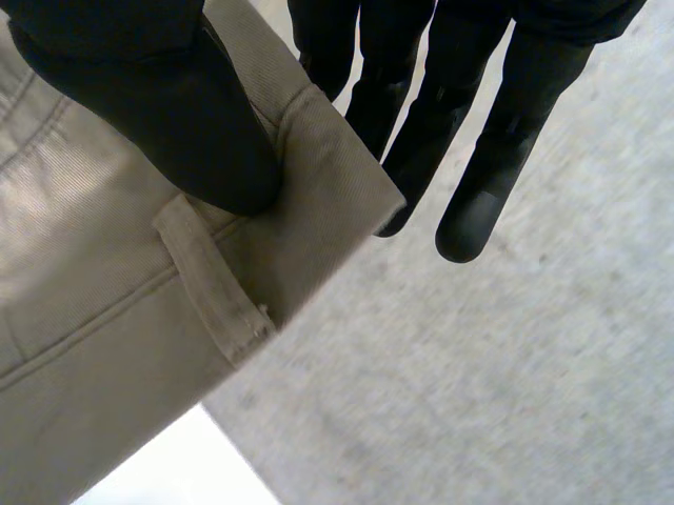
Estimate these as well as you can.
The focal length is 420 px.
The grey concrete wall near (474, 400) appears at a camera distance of 25.9 inches.
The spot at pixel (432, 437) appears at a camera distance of 26.2 inches.
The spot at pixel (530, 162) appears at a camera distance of 26.4 inches.
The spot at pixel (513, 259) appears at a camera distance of 26.1 inches.
